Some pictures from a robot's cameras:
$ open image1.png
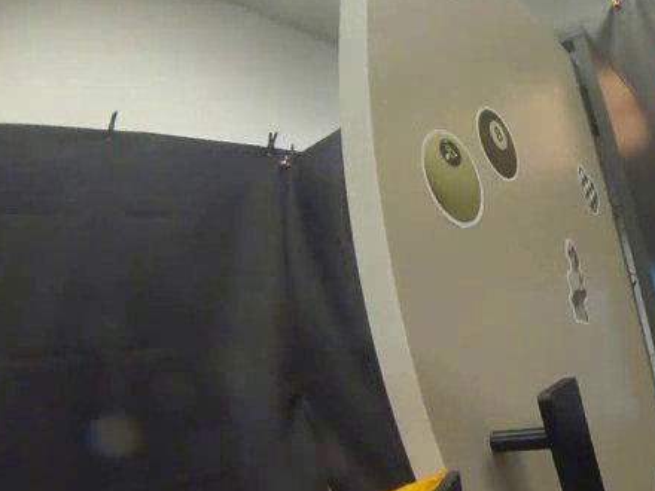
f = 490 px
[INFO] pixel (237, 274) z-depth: 51.0 inches.
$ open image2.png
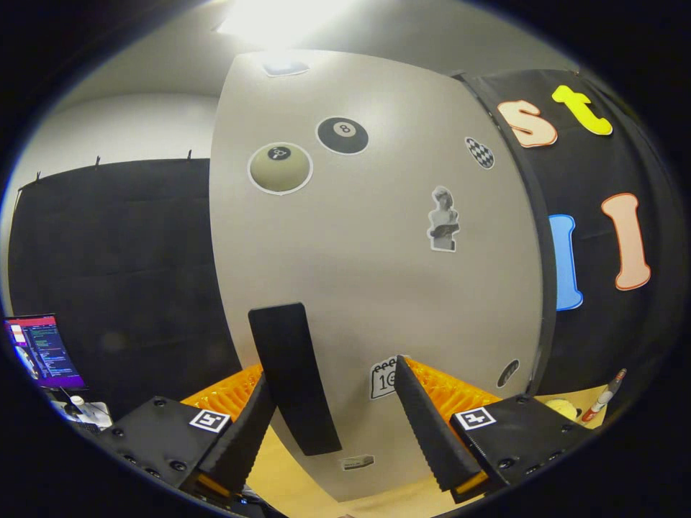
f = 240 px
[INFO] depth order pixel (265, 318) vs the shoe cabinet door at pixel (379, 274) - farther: The shoe cabinet door at pixel (379, 274).
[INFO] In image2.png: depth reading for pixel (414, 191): 7.1 inches.
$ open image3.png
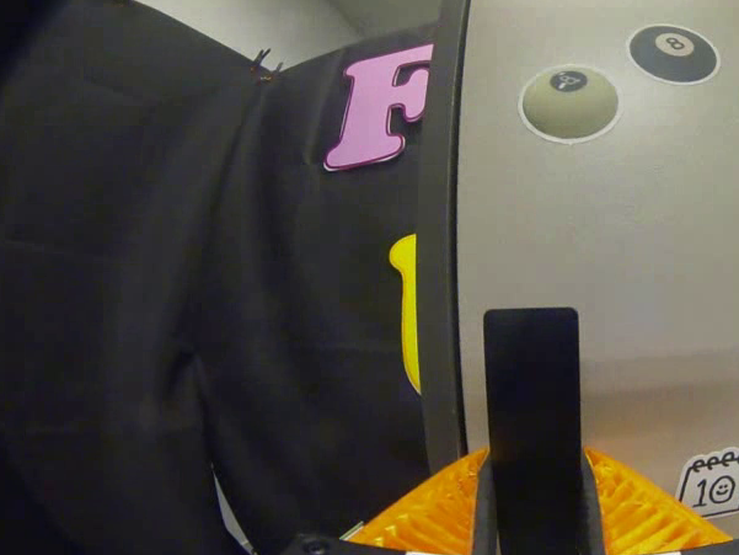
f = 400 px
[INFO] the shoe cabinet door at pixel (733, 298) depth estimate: 4.1 inches.
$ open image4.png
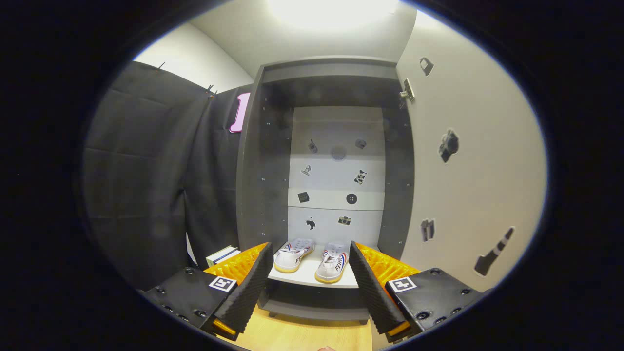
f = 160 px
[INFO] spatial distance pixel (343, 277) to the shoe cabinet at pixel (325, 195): 12.6 inches.
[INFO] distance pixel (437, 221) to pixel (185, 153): 44.5 inches.
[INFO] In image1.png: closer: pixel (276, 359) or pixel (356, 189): Pixel (356, 189).
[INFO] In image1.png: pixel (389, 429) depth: 43.9 inches.
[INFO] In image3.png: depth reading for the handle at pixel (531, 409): 4.3 inches.
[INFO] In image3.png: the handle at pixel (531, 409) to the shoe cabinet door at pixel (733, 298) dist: 3.7 inches.
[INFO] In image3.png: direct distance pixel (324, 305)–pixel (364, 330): 4.2 inches.
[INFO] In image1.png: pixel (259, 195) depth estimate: 56.6 inches.
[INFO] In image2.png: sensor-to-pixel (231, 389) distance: 3.7 inches.
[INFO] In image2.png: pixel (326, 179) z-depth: 6.1 inches.
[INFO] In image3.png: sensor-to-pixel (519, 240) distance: 6.0 inches.
